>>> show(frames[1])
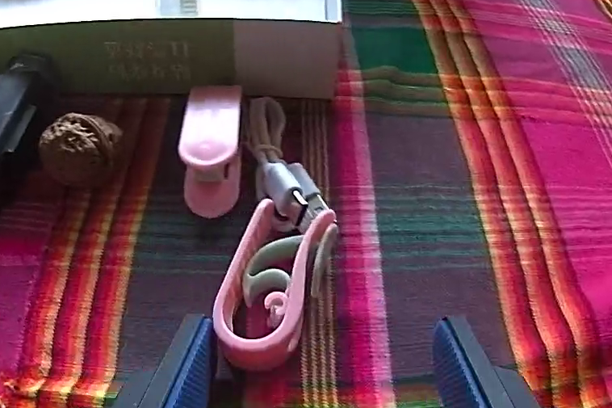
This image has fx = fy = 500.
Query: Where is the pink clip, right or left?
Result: Left.
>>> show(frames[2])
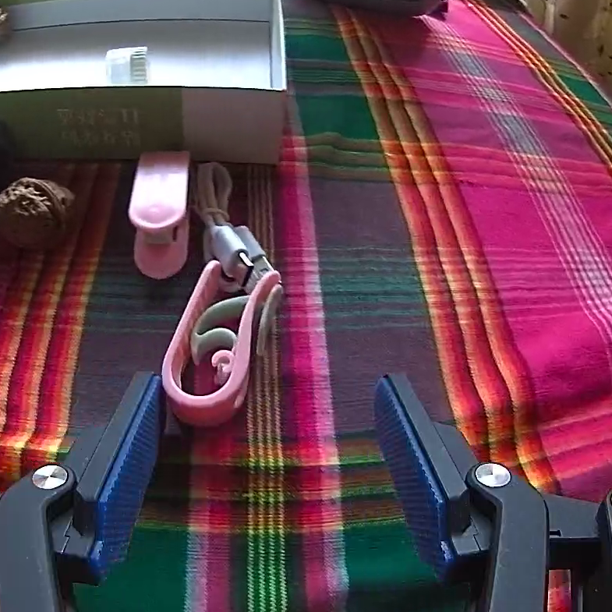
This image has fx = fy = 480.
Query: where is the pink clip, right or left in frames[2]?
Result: Left.
